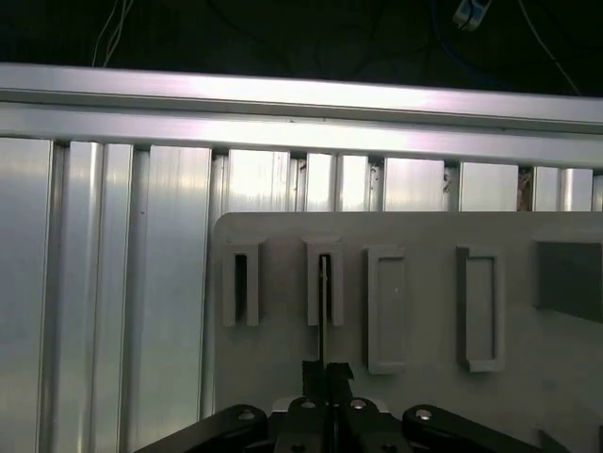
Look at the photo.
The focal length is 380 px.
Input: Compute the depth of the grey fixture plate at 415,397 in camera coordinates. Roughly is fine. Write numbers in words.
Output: eighteen centimetres
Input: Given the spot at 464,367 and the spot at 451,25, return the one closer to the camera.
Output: the spot at 464,367
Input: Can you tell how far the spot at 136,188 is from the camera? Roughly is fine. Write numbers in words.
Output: nineteen centimetres
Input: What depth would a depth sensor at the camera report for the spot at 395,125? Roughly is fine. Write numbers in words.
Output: nineteen centimetres
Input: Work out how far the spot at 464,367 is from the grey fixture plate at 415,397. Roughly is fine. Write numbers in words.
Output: three centimetres
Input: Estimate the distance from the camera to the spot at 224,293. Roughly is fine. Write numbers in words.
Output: sixteen centimetres
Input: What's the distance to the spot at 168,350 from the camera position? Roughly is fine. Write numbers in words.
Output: nineteen centimetres
